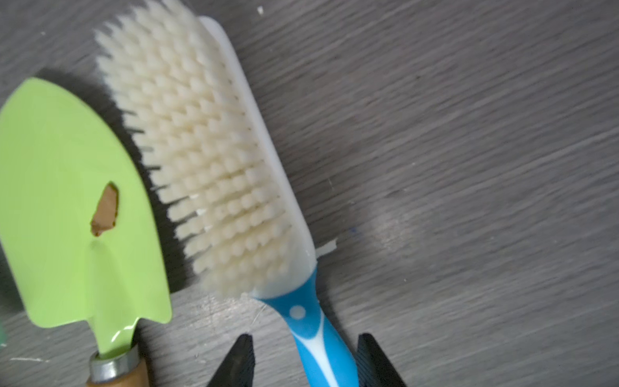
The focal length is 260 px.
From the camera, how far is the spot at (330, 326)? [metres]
The spot at (330, 326) sits about 0.106 m away.
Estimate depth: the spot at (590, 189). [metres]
Close to 0.098 m.
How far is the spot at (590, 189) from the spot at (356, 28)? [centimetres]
roughly 10.2 cm
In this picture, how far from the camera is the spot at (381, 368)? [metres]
I'd say 0.076 m.
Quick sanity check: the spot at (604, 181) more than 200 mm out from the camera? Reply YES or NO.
NO
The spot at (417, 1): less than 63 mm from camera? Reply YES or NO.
NO
